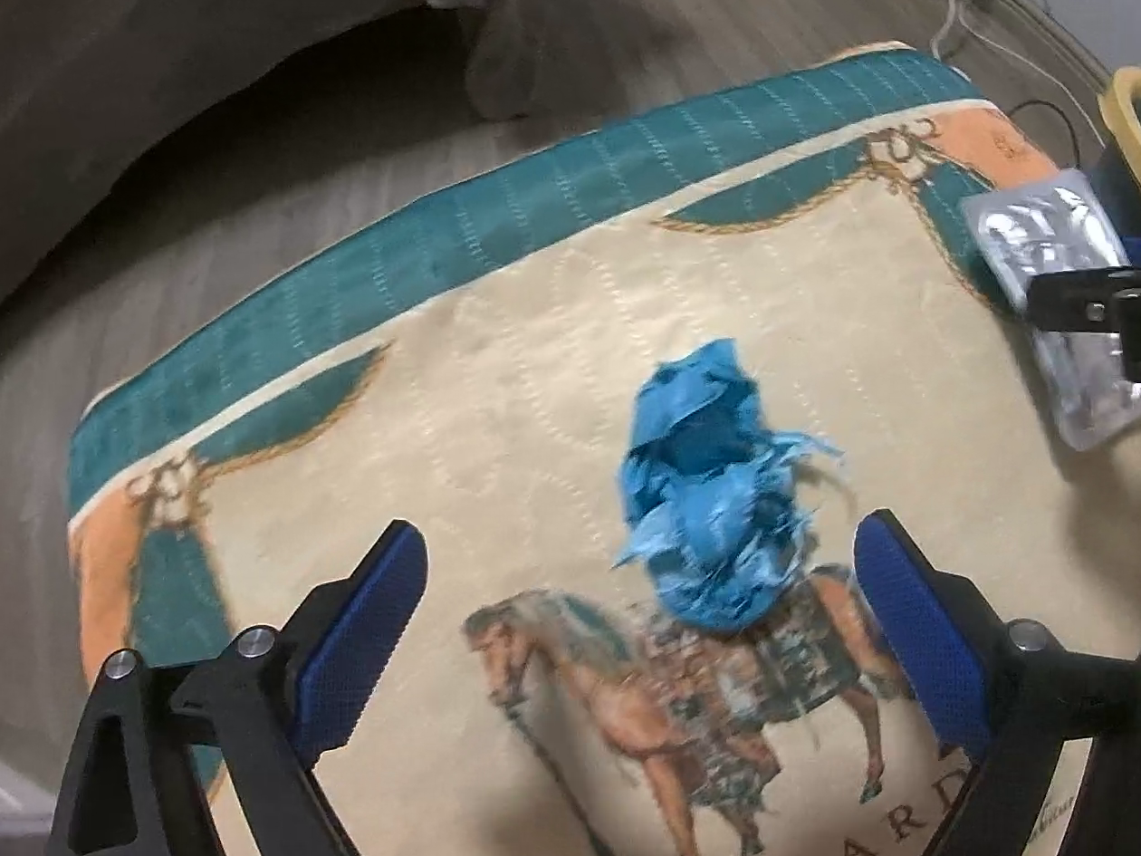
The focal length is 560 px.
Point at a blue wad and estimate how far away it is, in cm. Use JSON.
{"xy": [714, 517], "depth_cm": 12.7}
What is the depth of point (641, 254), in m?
0.189
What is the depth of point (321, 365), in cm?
17.5
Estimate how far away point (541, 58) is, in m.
0.602
